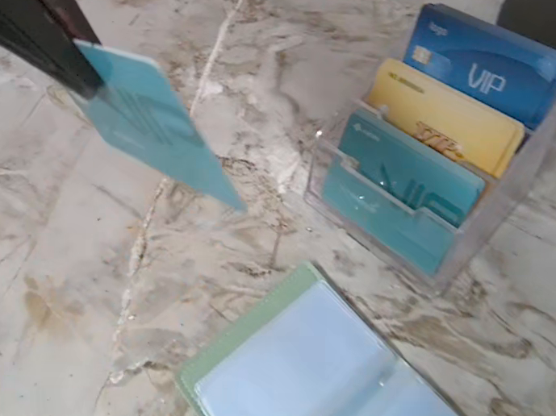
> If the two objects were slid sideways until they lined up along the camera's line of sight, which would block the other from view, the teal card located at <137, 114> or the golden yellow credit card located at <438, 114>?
The teal card.
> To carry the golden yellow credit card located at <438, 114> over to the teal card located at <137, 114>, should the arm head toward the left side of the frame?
Yes.
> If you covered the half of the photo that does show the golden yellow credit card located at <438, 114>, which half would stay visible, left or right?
Left.
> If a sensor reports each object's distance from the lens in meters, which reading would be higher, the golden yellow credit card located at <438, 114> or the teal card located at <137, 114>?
The golden yellow credit card.
